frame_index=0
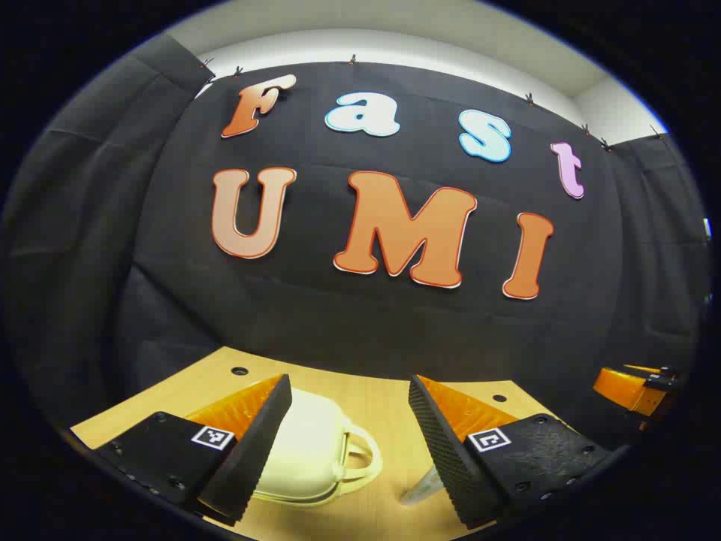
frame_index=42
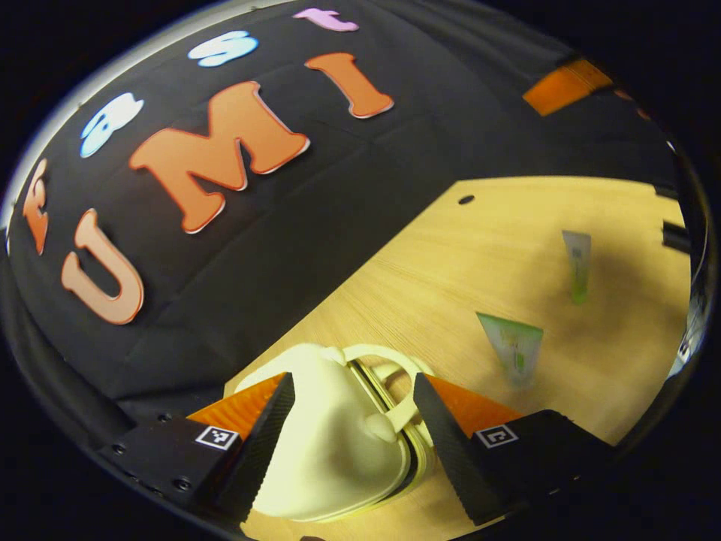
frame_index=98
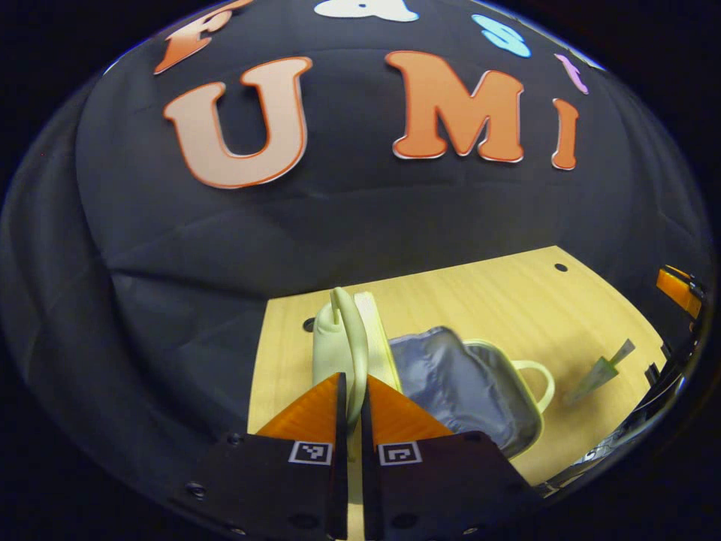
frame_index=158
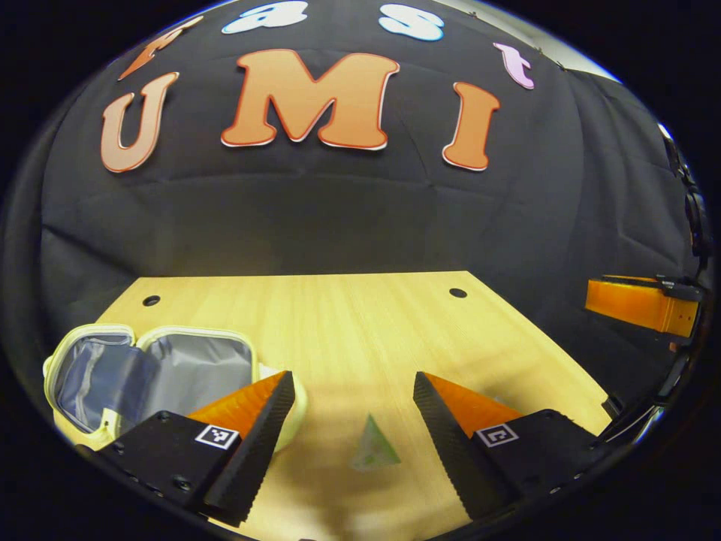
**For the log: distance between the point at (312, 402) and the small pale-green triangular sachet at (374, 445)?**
approx. 12.1 centimetres

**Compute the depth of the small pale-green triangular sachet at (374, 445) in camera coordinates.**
approx. 24.1 centimetres

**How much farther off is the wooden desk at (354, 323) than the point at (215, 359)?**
approx. 17.7 centimetres

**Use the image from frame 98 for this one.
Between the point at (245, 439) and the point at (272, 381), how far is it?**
approx. 39.3 centimetres

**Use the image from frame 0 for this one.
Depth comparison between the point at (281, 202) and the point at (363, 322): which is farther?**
the point at (363, 322)

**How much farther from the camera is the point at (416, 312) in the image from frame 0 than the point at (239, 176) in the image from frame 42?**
23.3 centimetres

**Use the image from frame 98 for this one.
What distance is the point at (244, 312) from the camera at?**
approx. 64.7 centimetres

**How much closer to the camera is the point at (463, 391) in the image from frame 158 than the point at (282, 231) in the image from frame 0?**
51.7 centimetres

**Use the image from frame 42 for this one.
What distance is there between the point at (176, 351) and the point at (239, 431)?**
approx. 66.5 centimetres

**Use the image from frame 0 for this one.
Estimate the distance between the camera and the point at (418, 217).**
approx. 61.4 centimetres

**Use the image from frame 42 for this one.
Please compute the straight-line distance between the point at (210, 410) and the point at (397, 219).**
approx. 67.1 centimetres

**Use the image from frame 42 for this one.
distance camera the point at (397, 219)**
approx. 67.8 centimetres

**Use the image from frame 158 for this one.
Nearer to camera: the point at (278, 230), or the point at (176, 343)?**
the point at (176, 343)

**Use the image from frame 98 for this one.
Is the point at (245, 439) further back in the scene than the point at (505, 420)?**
no

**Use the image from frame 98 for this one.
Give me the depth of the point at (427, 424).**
approx. 7.9 centimetres

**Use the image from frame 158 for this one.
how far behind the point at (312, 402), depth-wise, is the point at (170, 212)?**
approx. 17.1 centimetres

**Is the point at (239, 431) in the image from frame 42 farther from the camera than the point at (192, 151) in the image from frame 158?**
no

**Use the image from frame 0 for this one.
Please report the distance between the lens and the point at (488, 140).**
approx. 56.6 centimetres

